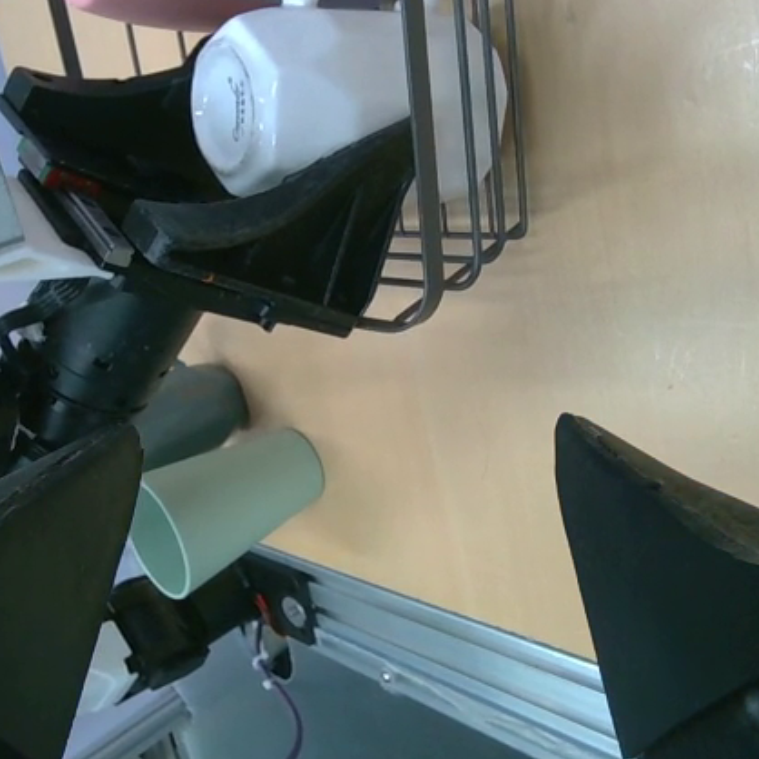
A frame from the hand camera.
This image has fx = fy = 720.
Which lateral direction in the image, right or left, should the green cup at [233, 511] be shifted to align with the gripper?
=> right
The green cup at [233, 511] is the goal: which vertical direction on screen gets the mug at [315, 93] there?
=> down
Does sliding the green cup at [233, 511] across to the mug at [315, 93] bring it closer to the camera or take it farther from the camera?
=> closer
